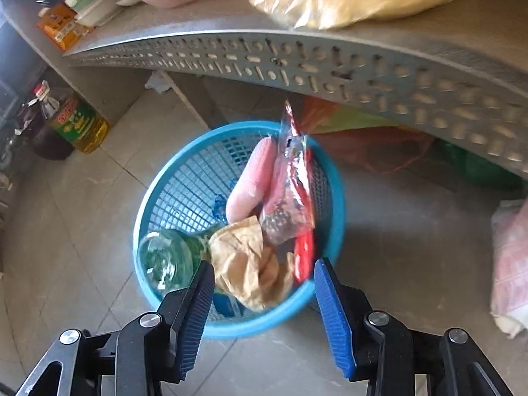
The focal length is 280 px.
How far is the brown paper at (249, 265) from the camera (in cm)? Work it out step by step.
True span: about 6.7 cm
Endpoints: (224, 291), (270, 245)
Span in the image = sqrt((270 - 224)^2 + (291 - 245)^2) = 65 px
Depth = focal length * true span / span in the image = 280 * 6.7 / 65 = 28.9 cm
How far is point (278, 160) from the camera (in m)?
0.294
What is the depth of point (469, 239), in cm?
36.2
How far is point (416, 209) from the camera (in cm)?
41.8
